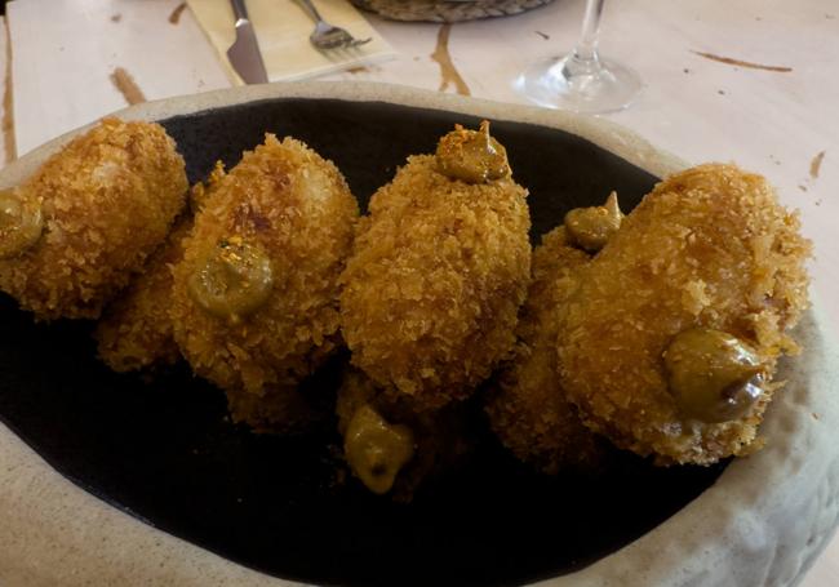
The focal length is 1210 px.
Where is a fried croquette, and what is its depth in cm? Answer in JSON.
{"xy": [687, 319], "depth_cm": 28.5}
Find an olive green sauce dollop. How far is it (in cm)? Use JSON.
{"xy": [713, 374], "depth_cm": 27.0}
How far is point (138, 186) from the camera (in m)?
0.348
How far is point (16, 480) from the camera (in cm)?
29.0
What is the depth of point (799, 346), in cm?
30.9
